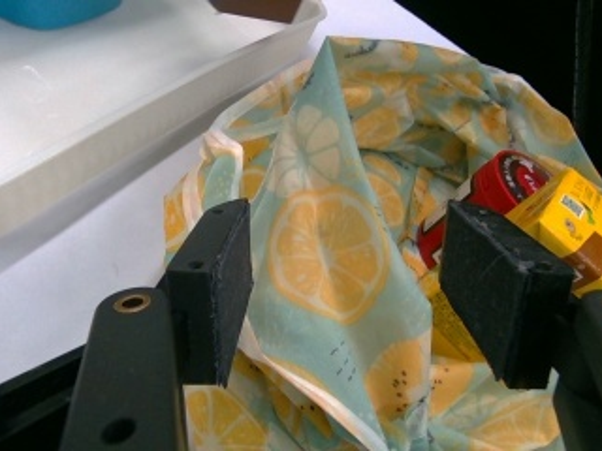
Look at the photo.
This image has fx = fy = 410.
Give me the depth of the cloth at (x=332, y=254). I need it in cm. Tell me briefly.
Roughly 14.9 cm from the viewpoint.
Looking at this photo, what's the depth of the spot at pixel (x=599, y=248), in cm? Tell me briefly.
Somewhere near 15.0 cm.
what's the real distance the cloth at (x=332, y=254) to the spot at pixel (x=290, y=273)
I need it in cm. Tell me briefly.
Close to 1.8 cm.
